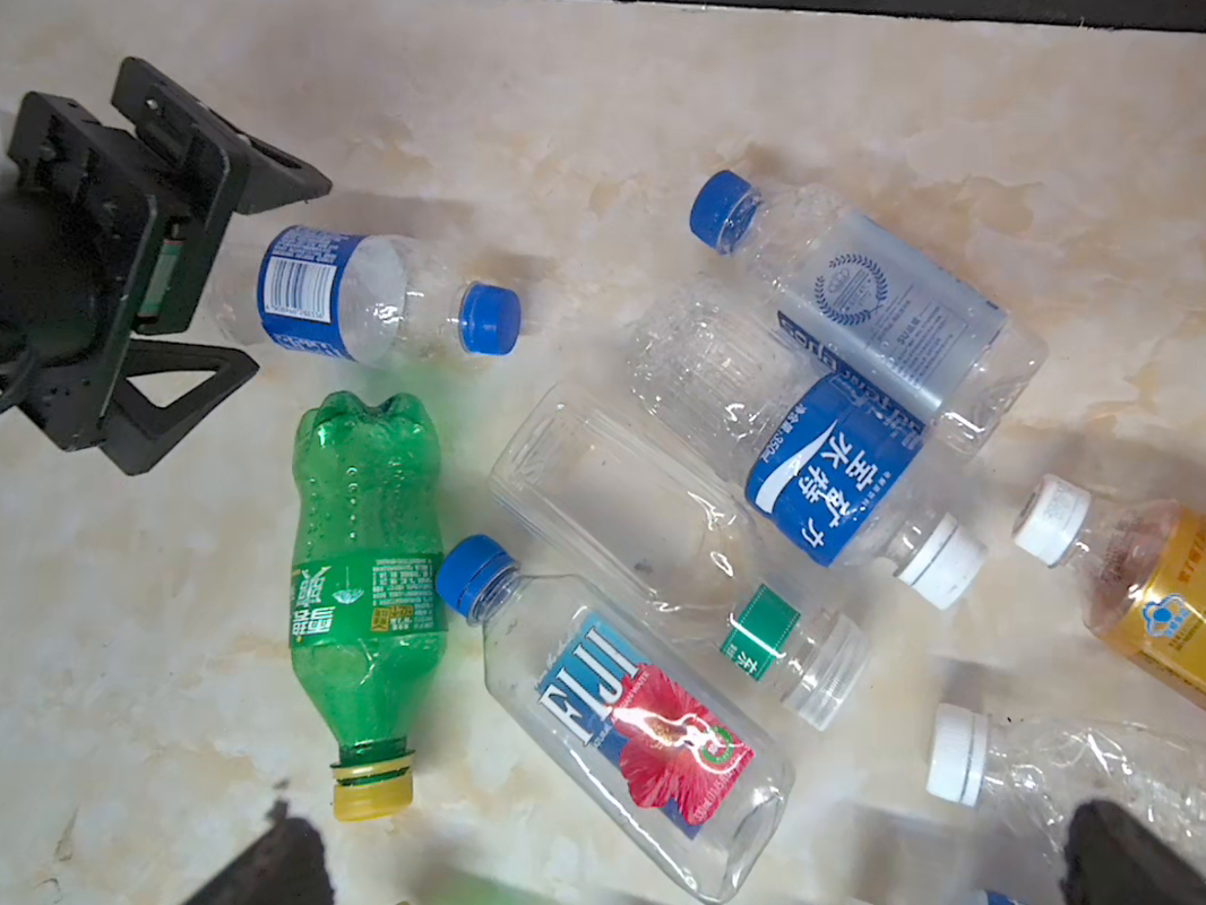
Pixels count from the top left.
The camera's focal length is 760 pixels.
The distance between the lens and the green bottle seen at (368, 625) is 11.9 in.
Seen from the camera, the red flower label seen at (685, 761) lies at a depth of 11.0 in.
